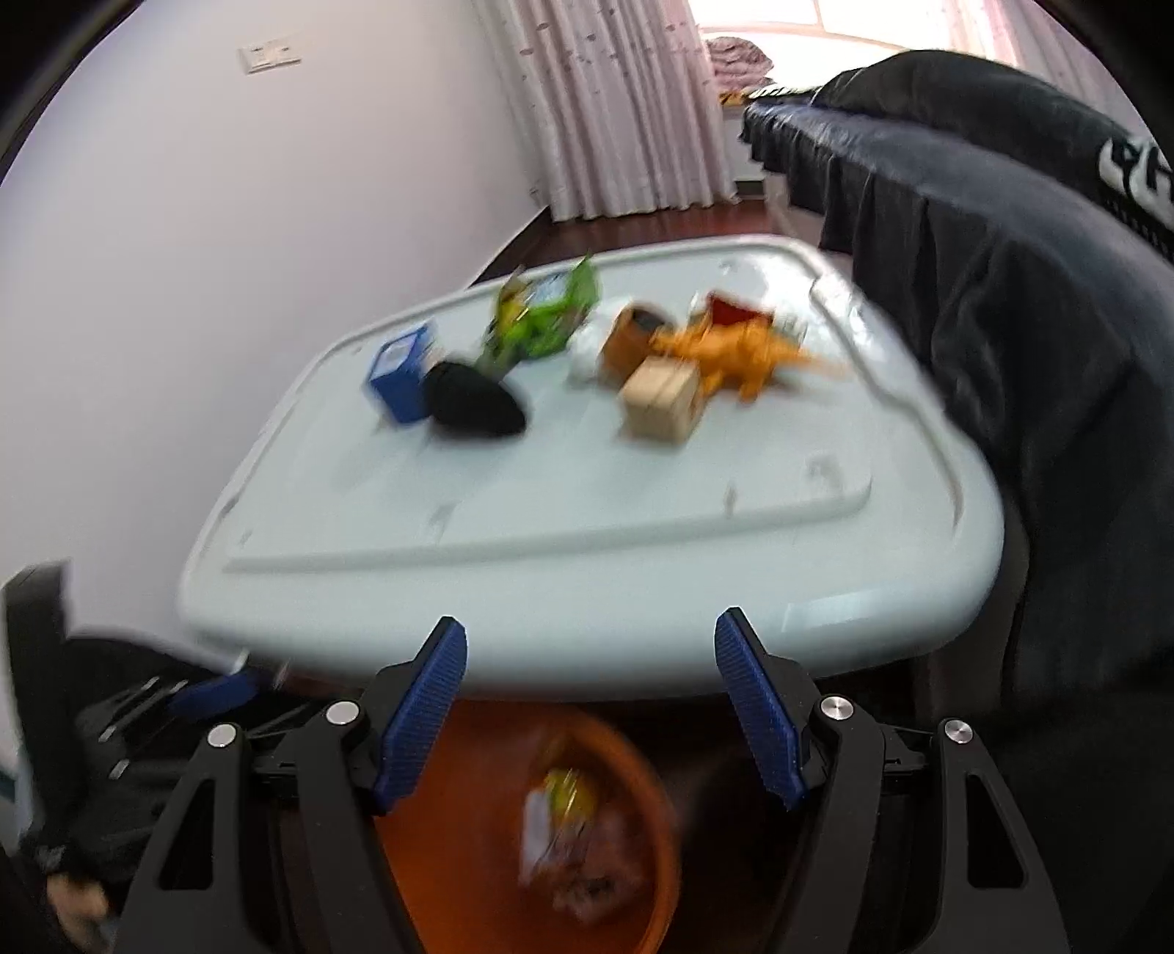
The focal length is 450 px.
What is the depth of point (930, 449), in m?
0.209
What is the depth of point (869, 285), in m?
0.366
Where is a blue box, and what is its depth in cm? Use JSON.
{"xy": [400, 369], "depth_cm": 31.8}
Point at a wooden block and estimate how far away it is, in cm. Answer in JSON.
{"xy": [662, 402], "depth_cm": 23.9}
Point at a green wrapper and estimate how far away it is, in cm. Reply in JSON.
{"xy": [544, 310], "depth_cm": 33.5}
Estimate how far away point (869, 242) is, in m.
0.340
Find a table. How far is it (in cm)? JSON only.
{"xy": [587, 530], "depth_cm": 23.2}
